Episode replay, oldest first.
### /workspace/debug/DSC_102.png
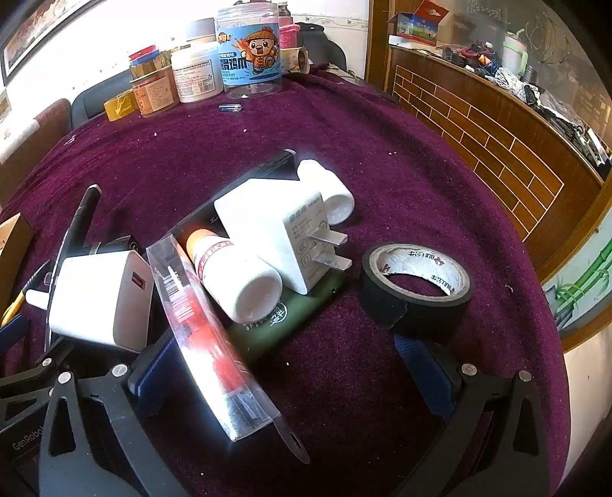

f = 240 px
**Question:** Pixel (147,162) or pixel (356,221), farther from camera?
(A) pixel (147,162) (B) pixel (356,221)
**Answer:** A

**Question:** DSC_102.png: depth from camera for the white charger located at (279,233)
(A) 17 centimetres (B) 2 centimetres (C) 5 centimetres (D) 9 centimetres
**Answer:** D

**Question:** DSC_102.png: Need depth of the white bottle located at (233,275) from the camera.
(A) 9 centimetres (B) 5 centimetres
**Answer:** A

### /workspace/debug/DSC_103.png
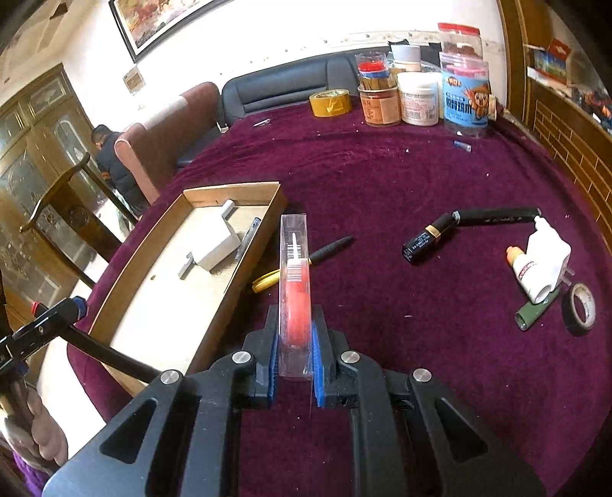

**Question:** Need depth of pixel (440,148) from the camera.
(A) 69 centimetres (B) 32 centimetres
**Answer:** B

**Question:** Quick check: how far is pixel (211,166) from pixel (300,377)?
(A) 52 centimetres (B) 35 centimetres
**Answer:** A

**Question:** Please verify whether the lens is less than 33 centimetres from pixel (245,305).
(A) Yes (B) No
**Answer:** A

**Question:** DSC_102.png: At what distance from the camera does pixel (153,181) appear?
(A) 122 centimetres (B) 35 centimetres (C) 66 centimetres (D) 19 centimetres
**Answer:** D

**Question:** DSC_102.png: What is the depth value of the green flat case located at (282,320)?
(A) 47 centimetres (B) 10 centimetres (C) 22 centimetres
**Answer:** B

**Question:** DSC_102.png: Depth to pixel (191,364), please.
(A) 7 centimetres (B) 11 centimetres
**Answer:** A

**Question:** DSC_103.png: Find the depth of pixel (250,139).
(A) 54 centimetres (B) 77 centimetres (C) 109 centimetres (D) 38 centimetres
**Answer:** A

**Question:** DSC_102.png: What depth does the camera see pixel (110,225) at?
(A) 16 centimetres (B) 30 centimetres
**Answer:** A

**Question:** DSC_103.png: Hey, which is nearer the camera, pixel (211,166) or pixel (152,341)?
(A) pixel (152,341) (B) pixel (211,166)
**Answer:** A

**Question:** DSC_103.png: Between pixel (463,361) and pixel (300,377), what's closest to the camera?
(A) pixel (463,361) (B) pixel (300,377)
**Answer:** B

